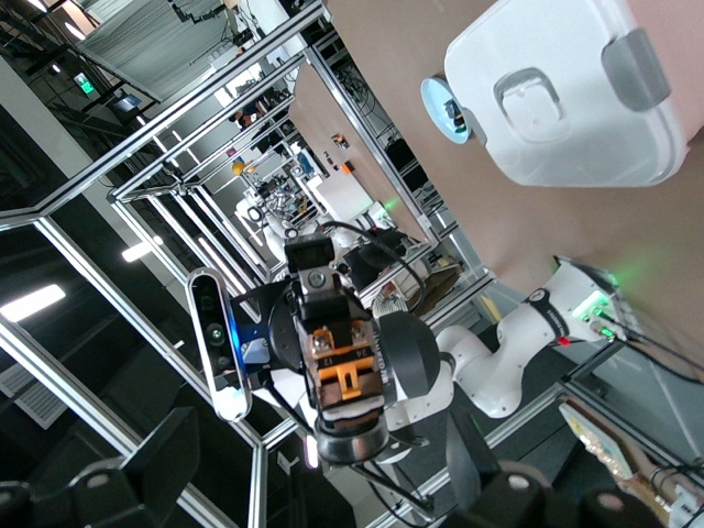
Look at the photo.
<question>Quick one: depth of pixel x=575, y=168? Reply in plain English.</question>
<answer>Pixel x=575, y=168 lies at roughly 50.8 cm from the camera.</answer>
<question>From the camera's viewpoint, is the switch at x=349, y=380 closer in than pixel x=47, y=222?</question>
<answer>Yes.</answer>
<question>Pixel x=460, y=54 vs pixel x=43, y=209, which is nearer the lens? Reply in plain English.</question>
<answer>In the comparison between pixel x=460, y=54 and pixel x=43, y=209, the closer to the camera is pixel x=460, y=54.</answer>
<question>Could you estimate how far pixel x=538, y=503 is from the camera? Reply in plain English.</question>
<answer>The distance from the camera to pixel x=538, y=503 is 9.9 cm.</answer>
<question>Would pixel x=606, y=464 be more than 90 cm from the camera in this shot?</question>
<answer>Yes.</answer>
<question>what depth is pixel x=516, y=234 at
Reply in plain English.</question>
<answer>From the look of it, pixel x=516, y=234 is 122.0 cm from the camera.</answer>
